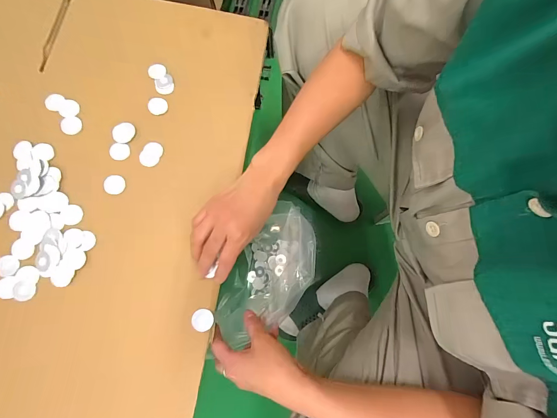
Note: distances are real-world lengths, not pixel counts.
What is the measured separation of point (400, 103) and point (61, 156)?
48.2 cm

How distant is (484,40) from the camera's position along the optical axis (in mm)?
213

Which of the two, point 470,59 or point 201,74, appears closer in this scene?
point 470,59

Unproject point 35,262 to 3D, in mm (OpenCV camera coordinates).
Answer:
(-310, 68, 381)

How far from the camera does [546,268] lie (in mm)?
195

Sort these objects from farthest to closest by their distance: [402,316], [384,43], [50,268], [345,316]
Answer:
[345,316]
[402,316]
[50,268]
[384,43]

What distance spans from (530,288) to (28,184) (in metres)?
0.550

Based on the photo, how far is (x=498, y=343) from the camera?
233 mm

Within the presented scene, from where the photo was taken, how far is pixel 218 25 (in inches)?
18.31

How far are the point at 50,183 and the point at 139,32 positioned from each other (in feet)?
0.836

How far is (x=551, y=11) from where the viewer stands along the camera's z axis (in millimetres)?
181

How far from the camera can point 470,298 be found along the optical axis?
0.238 m

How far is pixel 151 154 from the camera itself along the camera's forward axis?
422 millimetres

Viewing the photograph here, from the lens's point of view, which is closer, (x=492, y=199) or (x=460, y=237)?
(x=492, y=199)

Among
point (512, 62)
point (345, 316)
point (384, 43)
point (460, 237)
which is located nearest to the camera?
point (512, 62)

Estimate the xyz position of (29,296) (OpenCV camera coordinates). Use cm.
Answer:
(-31.3, 11.0, 37.5)

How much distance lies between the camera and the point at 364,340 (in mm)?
423

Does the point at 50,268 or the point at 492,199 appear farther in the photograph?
the point at 50,268

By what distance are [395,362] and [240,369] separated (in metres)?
0.196

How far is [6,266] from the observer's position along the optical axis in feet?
1.249

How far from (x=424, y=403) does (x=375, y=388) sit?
4.9cm

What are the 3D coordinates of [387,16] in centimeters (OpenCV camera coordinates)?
(10.4, -18.4, 28.4)
